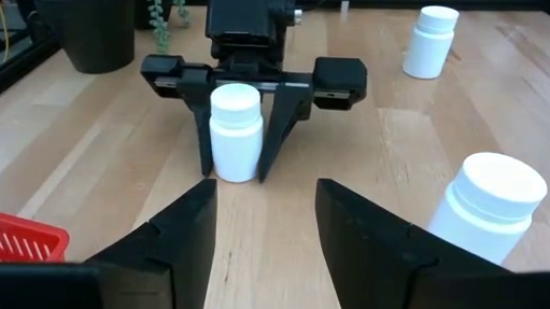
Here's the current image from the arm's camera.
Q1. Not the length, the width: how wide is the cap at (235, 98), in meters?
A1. roughly 0.034m

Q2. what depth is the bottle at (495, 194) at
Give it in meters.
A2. roughly 0.164m

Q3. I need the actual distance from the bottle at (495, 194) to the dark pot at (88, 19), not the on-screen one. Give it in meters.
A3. roughly 0.386m

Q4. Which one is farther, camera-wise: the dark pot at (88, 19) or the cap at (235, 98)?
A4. the dark pot

